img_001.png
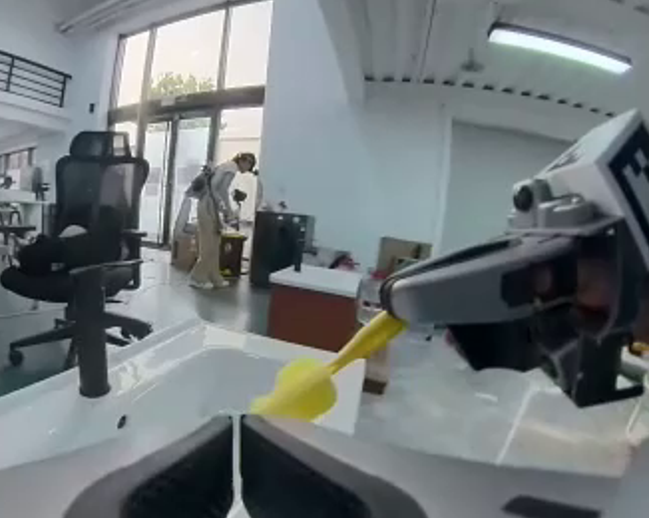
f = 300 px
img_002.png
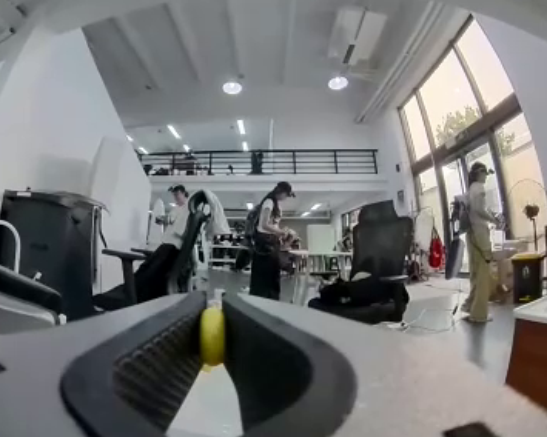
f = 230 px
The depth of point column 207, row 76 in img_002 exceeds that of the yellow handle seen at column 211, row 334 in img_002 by 484 cm.
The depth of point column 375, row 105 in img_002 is 557 cm.
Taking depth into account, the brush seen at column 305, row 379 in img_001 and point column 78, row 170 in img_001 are 163 cm apart.
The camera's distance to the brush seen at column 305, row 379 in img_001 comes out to 17 cm.
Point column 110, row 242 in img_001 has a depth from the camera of 111 cm.
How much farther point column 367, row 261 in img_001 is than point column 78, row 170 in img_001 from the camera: 257 cm.
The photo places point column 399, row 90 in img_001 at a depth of 352 cm.
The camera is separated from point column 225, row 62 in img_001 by 386 cm.
